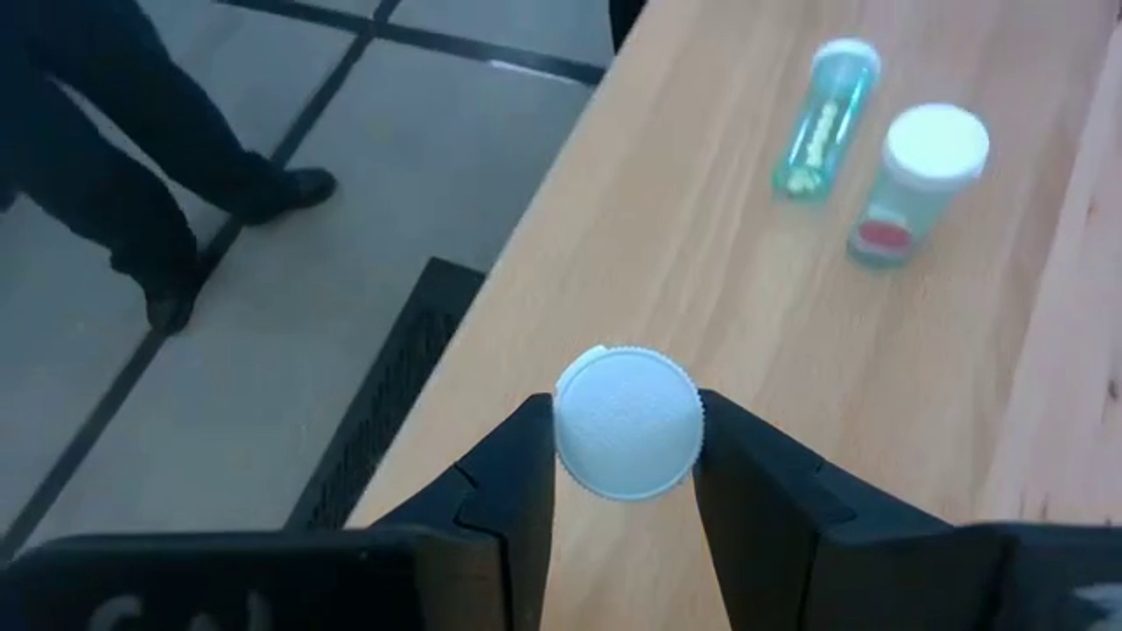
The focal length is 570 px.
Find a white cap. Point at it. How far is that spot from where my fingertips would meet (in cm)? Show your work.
Where the fingertips would meet: at (619, 420), depth ≈ 11.0 cm
White cap: at (628, 421), depth ≈ 9.6 cm
Forward = object depth - fingertip depth = 9.6 - 11.0 = -1.4 cm
Right of the fingertips ≈ 0.0 cm
Down from the fingertips ≈ -0.2 cm
Straight-line distance = sqrt(forward^2 + right^2 + down^2) = sqrt((-1.4)^2 + 0.0^2 + (-0.2)^2) = 1.4 cm
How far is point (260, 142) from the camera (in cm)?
171.9
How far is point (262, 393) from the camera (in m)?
1.384
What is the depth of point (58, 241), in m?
1.738
